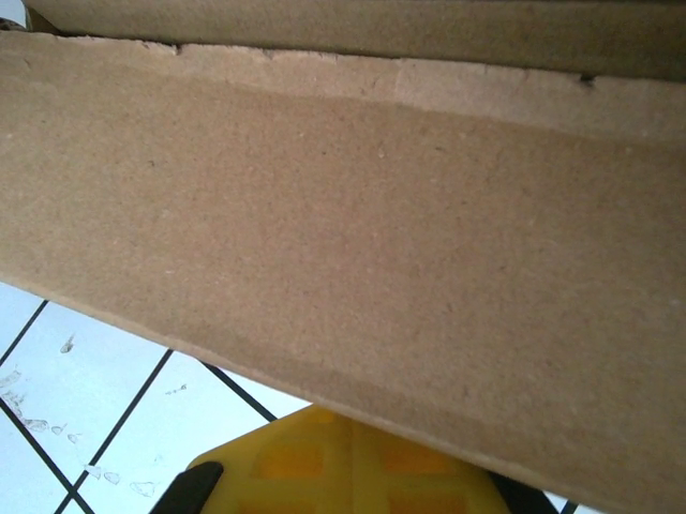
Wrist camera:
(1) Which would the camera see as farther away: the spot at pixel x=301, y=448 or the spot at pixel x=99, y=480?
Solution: The farther one is the spot at pixel x=99, y=480.
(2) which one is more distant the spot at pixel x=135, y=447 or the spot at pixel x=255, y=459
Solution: It would be the spot at pixel x=135, y=447.
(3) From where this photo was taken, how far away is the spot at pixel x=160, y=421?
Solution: Roughly 228 millimeters.
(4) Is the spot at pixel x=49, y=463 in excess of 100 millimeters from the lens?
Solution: Yes.
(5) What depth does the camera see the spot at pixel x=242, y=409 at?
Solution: Close to 218 millimeters.
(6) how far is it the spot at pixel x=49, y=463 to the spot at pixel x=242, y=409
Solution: I'd say 123 millimeters.
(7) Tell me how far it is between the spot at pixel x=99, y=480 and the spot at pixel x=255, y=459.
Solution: That's roughly 220 millimeters.
